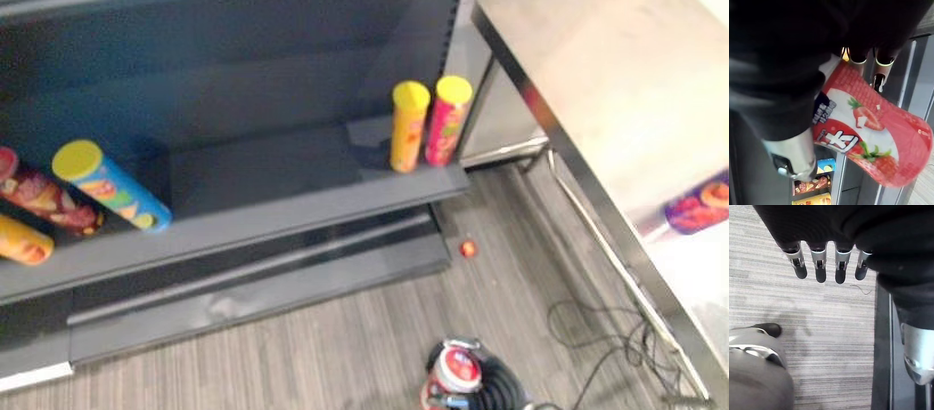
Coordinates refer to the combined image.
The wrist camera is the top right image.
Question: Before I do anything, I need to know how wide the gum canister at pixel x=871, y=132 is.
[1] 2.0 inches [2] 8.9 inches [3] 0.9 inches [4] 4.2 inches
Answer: 1

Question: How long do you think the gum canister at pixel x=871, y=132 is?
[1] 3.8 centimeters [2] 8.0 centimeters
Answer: 2

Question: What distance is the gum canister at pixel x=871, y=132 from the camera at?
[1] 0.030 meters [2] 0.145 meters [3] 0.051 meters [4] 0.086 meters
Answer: 4

